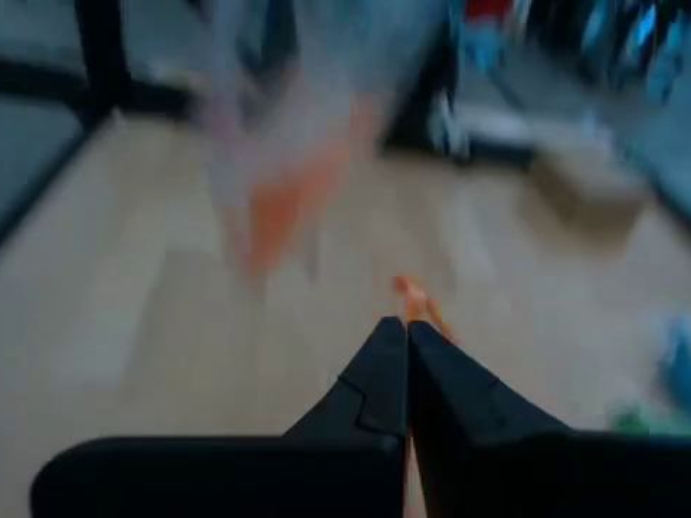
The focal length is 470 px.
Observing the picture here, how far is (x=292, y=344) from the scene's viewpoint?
34.3cm

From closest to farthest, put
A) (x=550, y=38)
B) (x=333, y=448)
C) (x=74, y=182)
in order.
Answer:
1. (x=333, y=448)
2. (x=74, y=182)
3. (x=550, y=38)

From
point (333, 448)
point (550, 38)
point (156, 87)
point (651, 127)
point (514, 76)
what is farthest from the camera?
point (550, 38)

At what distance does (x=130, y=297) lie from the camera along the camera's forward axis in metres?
0.350

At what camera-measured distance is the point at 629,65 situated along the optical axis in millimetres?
4109

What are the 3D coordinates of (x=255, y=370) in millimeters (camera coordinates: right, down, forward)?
(-62, 76, 320)

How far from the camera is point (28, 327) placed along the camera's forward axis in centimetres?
31.5

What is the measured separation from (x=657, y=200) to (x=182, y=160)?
0.629 meters

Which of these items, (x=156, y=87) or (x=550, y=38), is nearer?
(x=156, y=87)

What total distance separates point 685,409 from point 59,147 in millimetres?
623

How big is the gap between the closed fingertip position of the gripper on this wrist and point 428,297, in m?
0.307

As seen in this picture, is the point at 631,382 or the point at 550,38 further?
the point at 550,38

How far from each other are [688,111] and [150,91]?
4672mm

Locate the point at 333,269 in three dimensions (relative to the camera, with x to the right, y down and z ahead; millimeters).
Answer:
(-11, 10, 414)

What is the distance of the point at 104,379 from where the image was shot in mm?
296

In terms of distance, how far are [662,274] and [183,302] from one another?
0.497 m

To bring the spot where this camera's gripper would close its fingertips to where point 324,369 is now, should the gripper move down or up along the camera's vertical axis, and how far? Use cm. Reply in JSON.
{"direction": "down", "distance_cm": 5.9}

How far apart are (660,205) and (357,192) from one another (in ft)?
1.436

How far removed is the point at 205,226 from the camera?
0.429 metres

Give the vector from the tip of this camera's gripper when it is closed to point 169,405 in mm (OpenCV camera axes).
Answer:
(-123, 72, 182)

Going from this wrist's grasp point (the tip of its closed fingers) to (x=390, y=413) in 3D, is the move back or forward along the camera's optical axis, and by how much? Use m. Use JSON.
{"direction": "back", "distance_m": 0.046}

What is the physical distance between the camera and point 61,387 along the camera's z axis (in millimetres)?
287

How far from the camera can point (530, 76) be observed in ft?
12.552

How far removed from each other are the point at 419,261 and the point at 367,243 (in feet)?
0.172

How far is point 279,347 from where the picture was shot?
33.9 centimetres

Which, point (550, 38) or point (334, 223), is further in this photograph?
point (550, 38)

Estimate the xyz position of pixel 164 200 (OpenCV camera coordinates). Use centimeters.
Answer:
(-17.3, -5.6, 44.8)
